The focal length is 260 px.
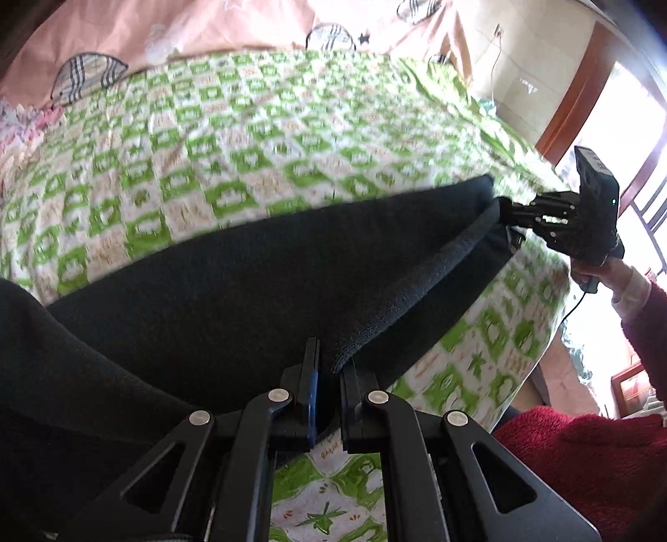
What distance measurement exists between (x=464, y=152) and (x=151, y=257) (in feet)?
1.520

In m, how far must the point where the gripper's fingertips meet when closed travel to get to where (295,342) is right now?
0.021

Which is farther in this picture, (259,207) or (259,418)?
(259,207)

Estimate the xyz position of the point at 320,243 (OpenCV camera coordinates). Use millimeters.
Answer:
(-5, -25, 176)

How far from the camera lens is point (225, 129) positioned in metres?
0.259

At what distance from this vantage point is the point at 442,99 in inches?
20.74

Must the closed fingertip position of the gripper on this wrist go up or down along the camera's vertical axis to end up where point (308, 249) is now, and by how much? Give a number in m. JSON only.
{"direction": "up", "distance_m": 0.056}

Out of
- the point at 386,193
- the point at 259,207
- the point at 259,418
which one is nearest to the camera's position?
the point at 259,418

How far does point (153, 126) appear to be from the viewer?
23.2 centimetres

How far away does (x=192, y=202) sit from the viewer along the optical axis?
0.646 feet

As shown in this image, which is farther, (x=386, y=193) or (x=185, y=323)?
(x=386, y=193)

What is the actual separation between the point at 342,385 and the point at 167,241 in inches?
6.72

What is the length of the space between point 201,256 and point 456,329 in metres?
0.195

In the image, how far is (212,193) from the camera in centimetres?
20.7

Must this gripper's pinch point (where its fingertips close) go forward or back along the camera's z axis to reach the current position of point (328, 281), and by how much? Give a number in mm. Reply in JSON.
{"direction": "forward", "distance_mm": 35}

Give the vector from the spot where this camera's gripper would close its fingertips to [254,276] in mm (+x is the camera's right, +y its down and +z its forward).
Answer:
(-45, -37, 25)

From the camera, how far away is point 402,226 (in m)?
0.200

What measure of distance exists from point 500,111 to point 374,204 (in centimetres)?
206.0

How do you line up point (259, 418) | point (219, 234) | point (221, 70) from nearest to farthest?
point (259, 418), point (219, 234), point (221, 70)

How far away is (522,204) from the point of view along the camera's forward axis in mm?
241

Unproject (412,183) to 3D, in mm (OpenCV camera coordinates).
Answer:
(99, -112, 272)

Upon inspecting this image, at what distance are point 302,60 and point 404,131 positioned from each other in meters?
0.282

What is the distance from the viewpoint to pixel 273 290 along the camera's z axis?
6.07 inches

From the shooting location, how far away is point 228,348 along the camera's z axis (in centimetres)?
13.1

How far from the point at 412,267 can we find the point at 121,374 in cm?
20.6

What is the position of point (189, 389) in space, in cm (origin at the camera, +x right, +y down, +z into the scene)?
(-7.4, 5.8, 11.4)
